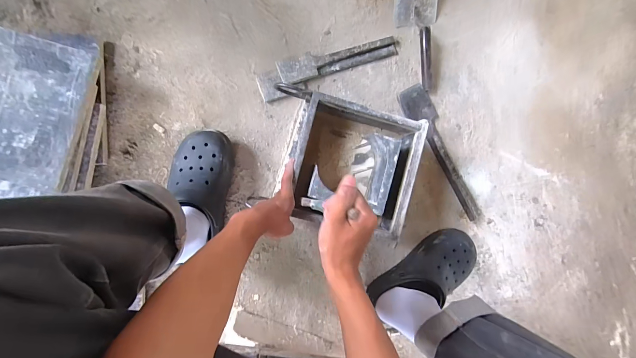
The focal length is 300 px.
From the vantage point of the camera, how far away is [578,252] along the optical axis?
30.09 inches

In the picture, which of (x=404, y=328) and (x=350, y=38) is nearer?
(x=404, y=328)

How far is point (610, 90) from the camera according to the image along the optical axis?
29.83 inches

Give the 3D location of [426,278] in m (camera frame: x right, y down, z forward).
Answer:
(0.215, 0.198, 0.596)

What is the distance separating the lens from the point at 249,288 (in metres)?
0.638

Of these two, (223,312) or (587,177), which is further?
(587,177)

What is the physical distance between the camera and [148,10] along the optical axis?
63.4 cm

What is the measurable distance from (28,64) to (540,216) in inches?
43.70

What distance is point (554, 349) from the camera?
439 mm

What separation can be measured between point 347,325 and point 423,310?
11.20 inches

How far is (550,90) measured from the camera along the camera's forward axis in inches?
28.63

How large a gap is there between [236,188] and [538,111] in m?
0.743

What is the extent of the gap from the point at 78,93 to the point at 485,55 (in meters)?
0.859

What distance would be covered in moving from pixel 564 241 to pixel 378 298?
0.517m

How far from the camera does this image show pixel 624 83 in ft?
2.494

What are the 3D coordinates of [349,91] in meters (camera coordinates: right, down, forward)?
(0.072, -0.199, 0.682)

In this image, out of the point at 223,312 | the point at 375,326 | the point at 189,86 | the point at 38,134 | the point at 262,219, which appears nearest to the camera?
the point at 223,312

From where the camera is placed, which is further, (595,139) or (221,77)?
(595,139)

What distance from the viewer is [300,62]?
648 mm

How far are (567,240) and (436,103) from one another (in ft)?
1.593

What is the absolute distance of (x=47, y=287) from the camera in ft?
0.607

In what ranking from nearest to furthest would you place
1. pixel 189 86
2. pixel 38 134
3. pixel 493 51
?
pixel 38 134, pixel 189 86, pixel 493 51

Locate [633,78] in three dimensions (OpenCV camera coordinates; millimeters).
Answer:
(816, -260, 773)
